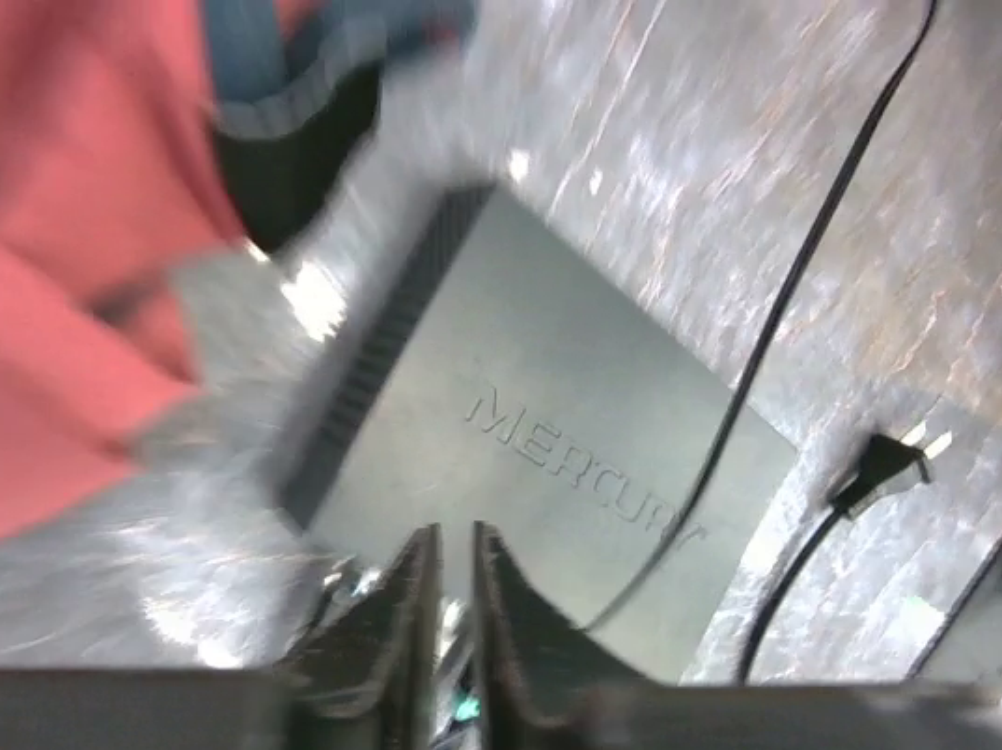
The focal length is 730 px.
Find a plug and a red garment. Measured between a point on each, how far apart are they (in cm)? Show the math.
Plug: at (892, 465), depth ≈ 32.2 cm
Red garment: at (34, 176), depth ≈ 12.9 cm
Difference across the image ≈ 27.3 cm
Depth difference = 32.2 − 12.9 = 19.3 cm
Total distance = √(difference across the image² + depth difference²) = √(27.3² + 19.3²) = 33.4 cm
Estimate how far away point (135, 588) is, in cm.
18.2
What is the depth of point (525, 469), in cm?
20.5
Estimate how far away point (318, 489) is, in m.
0.180
